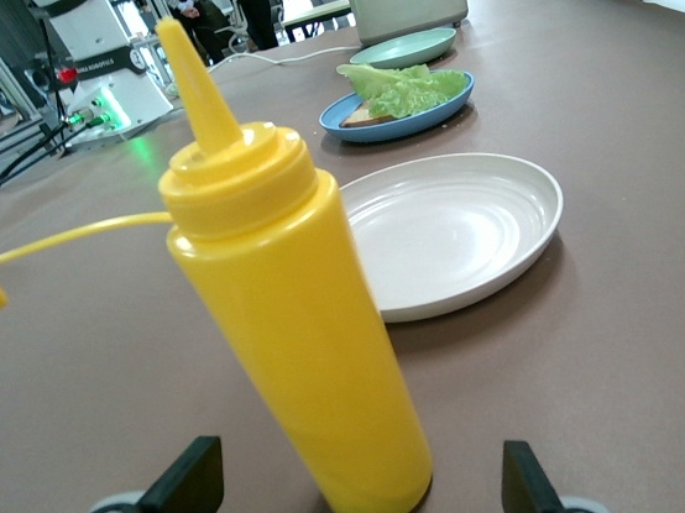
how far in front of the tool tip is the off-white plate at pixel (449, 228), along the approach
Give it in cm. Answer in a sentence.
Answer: Along where the gripper points, the separation between its tips and the off-white plate at pixel (449, 228) is 19.4cm.
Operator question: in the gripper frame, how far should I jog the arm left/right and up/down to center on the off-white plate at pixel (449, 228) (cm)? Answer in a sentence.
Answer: It's 5.0cm to the right and 7.3cm up in the gripper's frame.
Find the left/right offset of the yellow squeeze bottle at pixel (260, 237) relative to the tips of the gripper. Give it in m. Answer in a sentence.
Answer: The TCP must translate sideways to align with the yellow squeeze bottle at pixel (260, 237), by 0.023m to the left.
